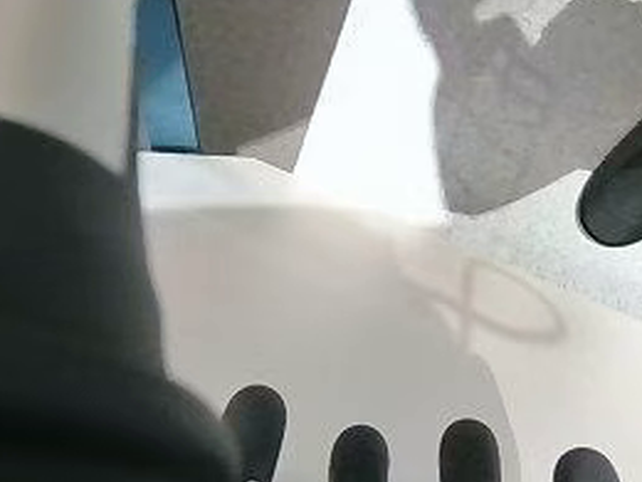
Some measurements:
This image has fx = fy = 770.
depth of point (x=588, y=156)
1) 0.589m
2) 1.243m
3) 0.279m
1
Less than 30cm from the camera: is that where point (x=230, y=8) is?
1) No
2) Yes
1
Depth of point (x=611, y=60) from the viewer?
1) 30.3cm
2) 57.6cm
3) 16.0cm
2
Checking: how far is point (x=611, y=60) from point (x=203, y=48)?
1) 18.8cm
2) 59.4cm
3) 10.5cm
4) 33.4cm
4
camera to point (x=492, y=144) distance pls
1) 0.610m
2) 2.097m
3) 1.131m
1
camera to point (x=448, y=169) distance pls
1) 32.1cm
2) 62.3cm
2
